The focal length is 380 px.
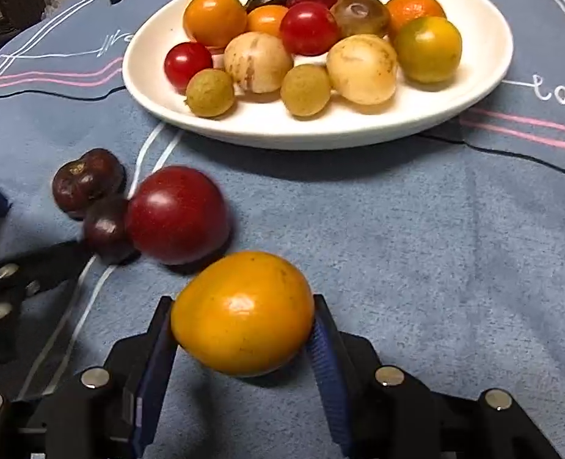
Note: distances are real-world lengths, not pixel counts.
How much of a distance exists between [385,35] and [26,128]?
0.270 m

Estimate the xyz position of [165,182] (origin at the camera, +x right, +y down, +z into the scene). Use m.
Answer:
(-0.044, -0.018, 0.137)

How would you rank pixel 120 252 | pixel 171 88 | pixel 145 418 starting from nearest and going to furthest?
1. pixel 145 418
2. pixel 120 252
3. pixel 171 88

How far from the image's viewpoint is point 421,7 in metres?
0.188

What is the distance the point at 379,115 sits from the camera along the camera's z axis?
0.601ft

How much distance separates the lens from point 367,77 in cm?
16.6

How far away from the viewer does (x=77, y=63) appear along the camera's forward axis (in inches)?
11.54

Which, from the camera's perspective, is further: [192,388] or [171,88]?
[171,88]

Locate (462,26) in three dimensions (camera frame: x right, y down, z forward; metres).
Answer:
(0.129, -0.137, 0.211)

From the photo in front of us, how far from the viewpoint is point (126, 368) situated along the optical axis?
0.080 m

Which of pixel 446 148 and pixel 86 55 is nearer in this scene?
pixel 446 148

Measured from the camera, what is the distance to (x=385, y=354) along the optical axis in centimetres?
12.2

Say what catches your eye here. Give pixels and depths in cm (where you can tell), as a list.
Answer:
- yellow-orange fruit [242, 310]: 9.5 cm
- plate [479, 80]

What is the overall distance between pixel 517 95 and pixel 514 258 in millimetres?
116

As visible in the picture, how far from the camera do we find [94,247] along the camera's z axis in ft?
0.489

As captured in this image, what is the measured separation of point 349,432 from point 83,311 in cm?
12.9

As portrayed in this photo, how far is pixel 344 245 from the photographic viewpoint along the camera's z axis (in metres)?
0.151

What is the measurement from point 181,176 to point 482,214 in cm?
12.6
